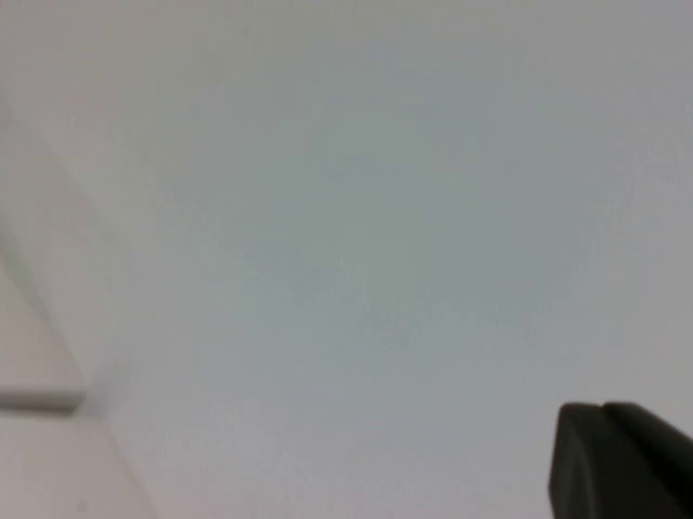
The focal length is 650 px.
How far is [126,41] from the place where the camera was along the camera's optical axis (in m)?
0.68

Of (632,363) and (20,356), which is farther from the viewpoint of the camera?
(20,356)

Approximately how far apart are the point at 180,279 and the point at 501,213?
0.31 meters

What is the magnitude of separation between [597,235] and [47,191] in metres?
0.57

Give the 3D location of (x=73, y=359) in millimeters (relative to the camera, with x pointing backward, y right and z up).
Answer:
(-682, -274, -96)

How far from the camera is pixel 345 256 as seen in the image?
0.52m

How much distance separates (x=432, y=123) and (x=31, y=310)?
492 mm

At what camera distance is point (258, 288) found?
22.13 inches

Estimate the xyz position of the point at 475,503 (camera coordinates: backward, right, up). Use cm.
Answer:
(-43.8, 9.2, -15.8)

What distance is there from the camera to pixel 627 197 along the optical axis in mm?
427

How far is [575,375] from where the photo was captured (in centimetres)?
42.6

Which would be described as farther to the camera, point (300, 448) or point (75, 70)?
point (75, 70)

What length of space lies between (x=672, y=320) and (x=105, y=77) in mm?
583

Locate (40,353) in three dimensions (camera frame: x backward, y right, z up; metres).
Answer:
(-0.706, -0.318, -0.093)

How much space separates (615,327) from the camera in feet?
1.37

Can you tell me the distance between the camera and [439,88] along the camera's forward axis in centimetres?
50.3

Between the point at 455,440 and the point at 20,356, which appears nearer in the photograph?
the point at 455,440

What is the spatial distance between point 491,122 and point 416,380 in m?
0.20

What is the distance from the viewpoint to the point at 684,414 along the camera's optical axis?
1.287 feet

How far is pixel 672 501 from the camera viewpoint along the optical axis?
8.2cm

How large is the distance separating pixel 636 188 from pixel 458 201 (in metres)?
0.12
